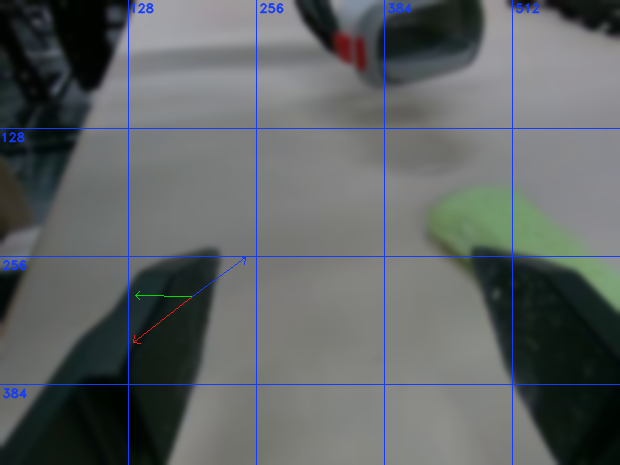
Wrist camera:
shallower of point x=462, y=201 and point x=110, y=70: Point x=462, y=201
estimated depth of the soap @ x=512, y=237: 16.1 cm
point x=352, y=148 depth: 25.1 cm
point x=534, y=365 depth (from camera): 7.7 cm
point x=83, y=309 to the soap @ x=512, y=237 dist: 18.8 cm
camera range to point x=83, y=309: 16.1 cm
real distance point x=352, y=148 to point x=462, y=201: 9.4 cm
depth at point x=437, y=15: 22.4 cm
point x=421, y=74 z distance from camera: 20.9 cm
